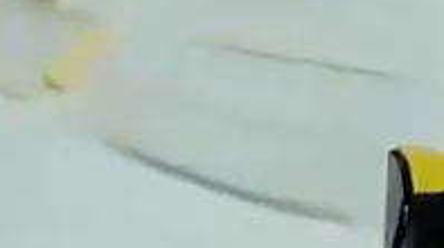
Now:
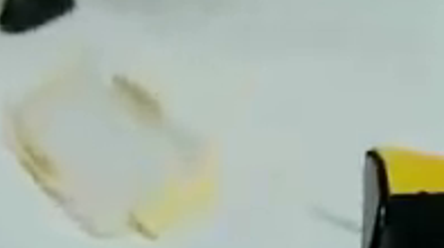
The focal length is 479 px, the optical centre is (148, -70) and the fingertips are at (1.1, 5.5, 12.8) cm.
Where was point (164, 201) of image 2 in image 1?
[72, 64]
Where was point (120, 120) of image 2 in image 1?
[25, 20]
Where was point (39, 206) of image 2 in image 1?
out of view
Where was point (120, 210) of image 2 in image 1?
[35, 79]
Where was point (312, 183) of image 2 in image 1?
[210, 32]
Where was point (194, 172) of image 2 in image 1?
[95, 40]
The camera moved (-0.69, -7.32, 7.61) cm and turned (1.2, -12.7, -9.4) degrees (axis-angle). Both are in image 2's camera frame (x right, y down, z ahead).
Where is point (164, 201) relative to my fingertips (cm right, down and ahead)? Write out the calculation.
Same point in image 1: (72, 64)
Lens distortion: too large to triangulate
Depth ≈ 28.0 cm
Right of the camera ≈ 1.1 cm
Down from the camera ≈ 17.8 cm
Offset = (right, down, depth) - fingertips = (1.1, 17.8, 28.0) - (1.1, 5.5, 12.8) = (0.0, 12.3, 15.2) cm
Is that point where the fingertips would close? no
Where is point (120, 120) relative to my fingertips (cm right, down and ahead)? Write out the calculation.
Same point in image 1: (25, 20)
Lens distortion: too large to triangulate
Depth ≈ 37.0 cm
Right of the camera ≈ -2.3 cm
Down from the camera ≈ 15.5 cm
Offset = (right, down, depth) - fingertips = (-2.3, 15.5, 37.0) - (1.1, 5.5, 12.8) = (-3.4, 10.0, 24.2) cm
Is that point where the fingertips would close? no
